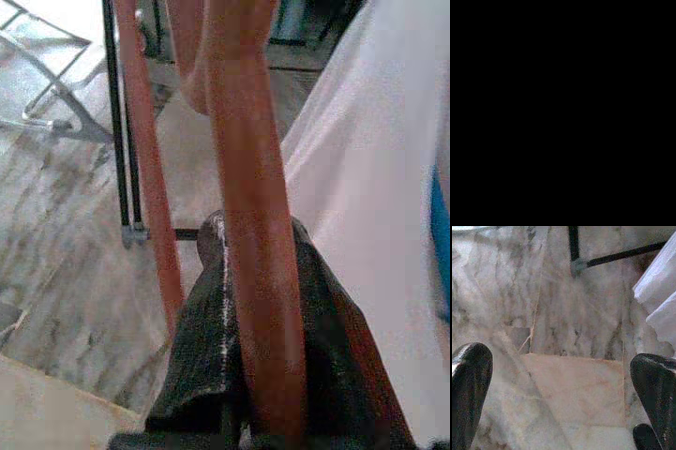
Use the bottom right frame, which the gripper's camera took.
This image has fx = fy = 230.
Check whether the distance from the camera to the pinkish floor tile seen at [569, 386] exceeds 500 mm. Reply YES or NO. YES
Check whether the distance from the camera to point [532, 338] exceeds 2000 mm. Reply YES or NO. NO
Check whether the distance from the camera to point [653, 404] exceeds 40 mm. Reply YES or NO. YES
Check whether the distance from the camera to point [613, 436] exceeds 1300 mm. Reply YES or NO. NO
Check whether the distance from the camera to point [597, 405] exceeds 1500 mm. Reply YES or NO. NO
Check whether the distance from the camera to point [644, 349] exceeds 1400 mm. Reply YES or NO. NO
